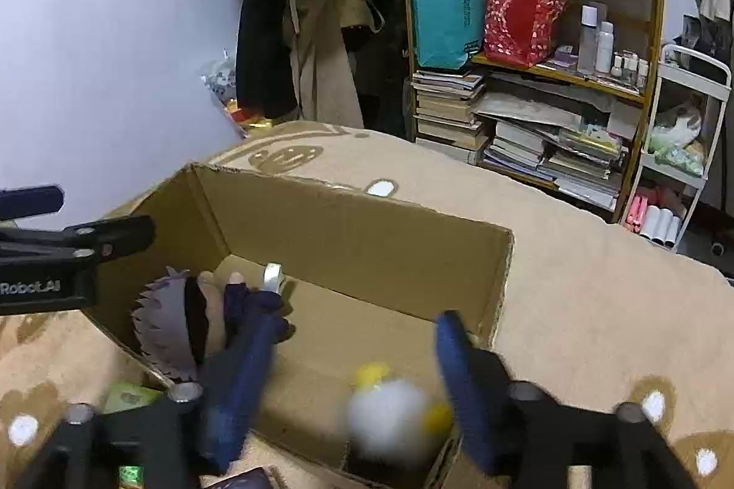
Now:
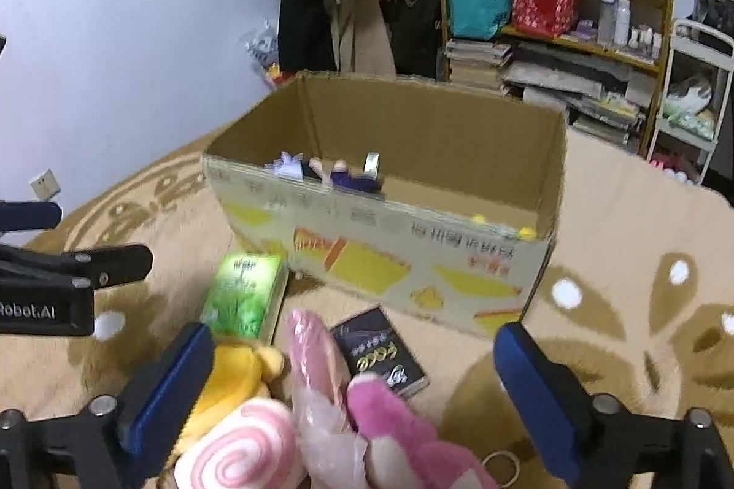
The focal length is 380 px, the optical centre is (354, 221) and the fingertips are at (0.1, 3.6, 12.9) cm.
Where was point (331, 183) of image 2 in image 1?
[220, 305]
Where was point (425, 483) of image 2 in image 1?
out of view
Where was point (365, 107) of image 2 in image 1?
[268, 208]
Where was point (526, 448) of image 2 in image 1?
out of view
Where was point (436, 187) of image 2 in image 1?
[356, 299]
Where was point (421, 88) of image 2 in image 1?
[332, 191]
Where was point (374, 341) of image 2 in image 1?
out of view
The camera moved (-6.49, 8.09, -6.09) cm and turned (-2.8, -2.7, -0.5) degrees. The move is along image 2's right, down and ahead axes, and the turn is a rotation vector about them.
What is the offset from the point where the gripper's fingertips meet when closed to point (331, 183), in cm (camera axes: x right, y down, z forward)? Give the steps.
Same point in image 1: (220, 305)
Lens distortion: small
With the camera's turn undone = (220, 305) rotated by (2.8, 2.7, 0.5) degrees = (240, 284)
Disparity in y = 284 - 183 = 101 px
Pixels from centre = 284 - 221 = 63 px
Depth = (focal length * move down - pixels from centre * move ahead) / disparity = (380 * 8.09 - 63 * (-6.09)) / 101 = (3074.2 - (-383.67)) / 101 = 3457.87 / 101 = 34.2 cm
Right of the camera = (x - centre x) * depth / focal length = (331 - 354) * 34.2 / 380 = -2.1 cm
Down from the camera = (y - centre y) * depth / focal length = (183 - 221) * 34.2 / 380 = -3.4 cm
From the fingertips = (right, down, depth) - fingertips = (-2.1, -3.4, 34.2) - (0.1, 3.6, 12.9) = (-2.2, -7.0, 21.3) cm
If I closed now, would that point be between the fingertips? no
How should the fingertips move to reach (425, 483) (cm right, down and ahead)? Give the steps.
Same point in image 1: out of view, so can't triangulate
Depth by eye ≈ 15.0 cm
Right of the camera ≈ 3.5 cm
Down from the camera ≈ 12.7 cm
From the fingertips = (right, down, depth) - fingertips = (3.5, 12.7, 15.0) - (0.1, 3.6, 12.9) = (3.4, 9.1, 2.1) cm
If I closed now, would that point be between the fingertips? no
